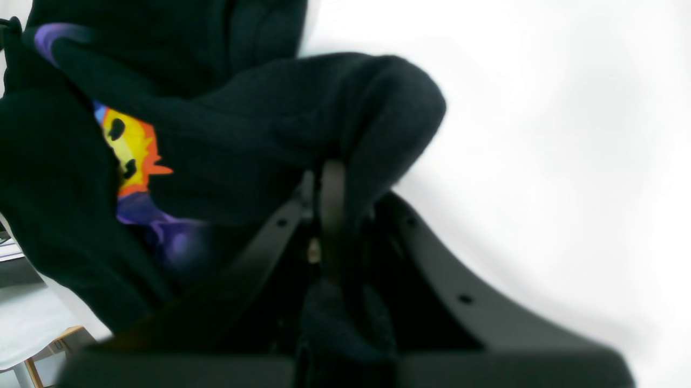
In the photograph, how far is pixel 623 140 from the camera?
13.3cm

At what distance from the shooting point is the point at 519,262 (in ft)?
0.519

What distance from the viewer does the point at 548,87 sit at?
13.9 centimetres

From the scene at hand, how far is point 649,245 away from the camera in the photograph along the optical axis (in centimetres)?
13.5

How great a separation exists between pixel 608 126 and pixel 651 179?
30 millimetres

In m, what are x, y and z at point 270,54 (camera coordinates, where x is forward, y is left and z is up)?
(0.161, 0.041, 0.077)

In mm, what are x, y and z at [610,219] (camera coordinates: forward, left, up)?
(139, -126, -12)

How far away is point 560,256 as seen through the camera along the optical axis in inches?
5.89

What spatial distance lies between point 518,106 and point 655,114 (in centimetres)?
5.5

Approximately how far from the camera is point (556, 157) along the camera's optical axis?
144 millimetres

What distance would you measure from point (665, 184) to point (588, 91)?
0.176 feet

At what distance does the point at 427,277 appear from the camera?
0.062 meters

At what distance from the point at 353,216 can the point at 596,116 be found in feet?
0.416

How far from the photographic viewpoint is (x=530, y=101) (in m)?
0.143

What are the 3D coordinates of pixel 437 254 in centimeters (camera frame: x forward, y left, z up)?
(6.9, -2.1, -1.4)

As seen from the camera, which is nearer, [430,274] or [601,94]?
[430,274]

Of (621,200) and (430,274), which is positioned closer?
(430,274)

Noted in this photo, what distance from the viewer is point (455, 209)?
16.6cm

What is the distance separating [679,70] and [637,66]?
0.052 ft

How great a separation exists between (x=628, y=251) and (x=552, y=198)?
0.041 meters

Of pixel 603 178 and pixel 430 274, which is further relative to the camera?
pixel 603 178
